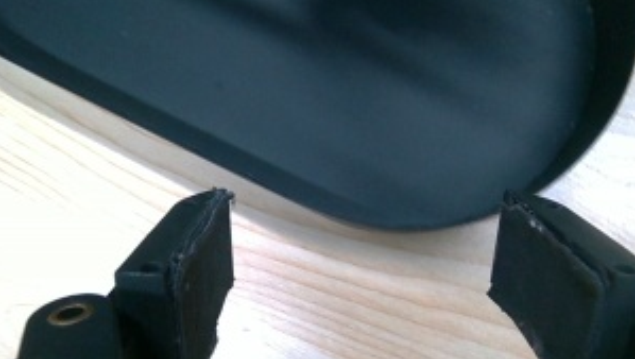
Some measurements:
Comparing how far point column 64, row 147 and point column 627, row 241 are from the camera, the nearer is point column 627, row 241.
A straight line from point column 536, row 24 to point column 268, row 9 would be 0.11 metres long.
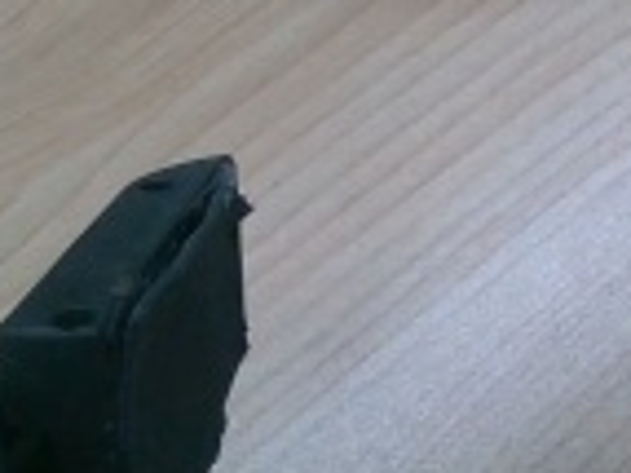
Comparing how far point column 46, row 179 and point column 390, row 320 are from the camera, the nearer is point column 390, row 320.
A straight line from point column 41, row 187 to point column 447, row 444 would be 0.10 metres long.
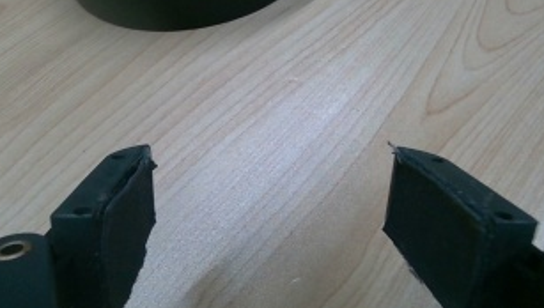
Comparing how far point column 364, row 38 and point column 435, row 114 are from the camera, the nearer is point column 435, row 114.
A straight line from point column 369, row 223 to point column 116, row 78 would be 0.13 metres long.
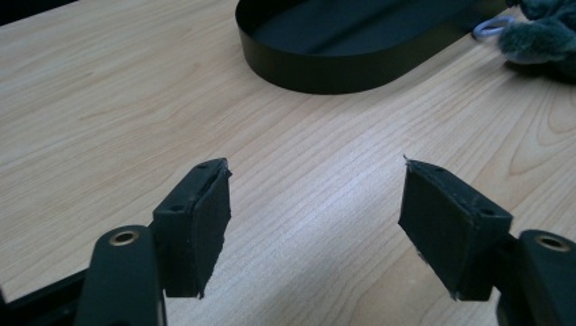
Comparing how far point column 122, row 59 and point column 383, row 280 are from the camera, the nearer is point column 383, row 280.
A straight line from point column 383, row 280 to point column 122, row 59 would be 0.27 metres long.
